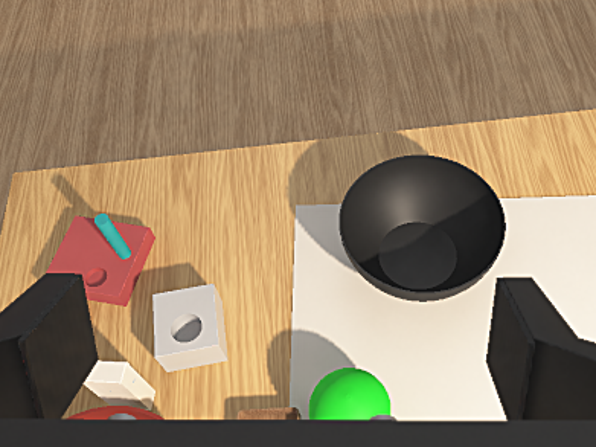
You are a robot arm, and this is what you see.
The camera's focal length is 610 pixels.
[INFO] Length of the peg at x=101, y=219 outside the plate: 5.9 cm
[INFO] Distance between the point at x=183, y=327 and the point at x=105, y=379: 9.3 cm
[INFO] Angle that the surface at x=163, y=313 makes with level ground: 0 degrees
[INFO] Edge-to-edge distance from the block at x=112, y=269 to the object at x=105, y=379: 8.2 cm
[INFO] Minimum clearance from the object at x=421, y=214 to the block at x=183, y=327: 12.2 cm
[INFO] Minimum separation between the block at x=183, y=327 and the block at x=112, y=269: 3.8 cm
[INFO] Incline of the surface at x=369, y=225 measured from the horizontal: 49 degrees
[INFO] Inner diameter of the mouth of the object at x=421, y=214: 14.6 cm
